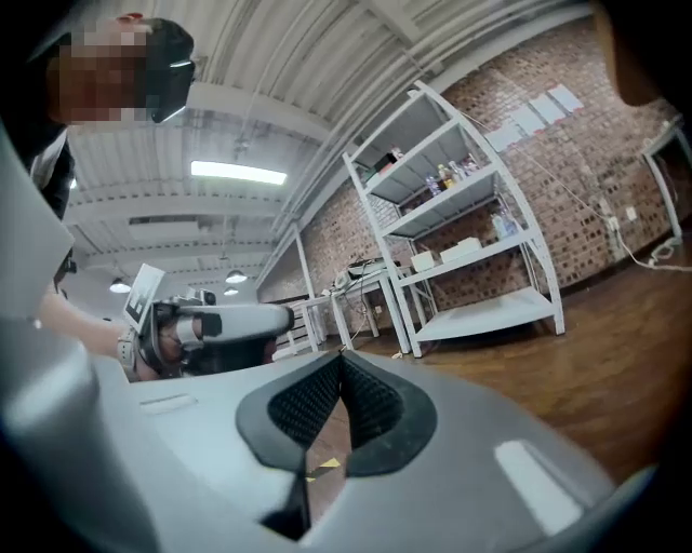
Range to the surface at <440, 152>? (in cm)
Looks like 96 centimetres.
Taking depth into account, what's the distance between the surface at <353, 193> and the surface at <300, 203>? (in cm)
My estimate is 104 centimetres.
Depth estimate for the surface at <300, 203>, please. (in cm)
Estimated at 261 centimetres.
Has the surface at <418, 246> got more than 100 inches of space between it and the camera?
No.
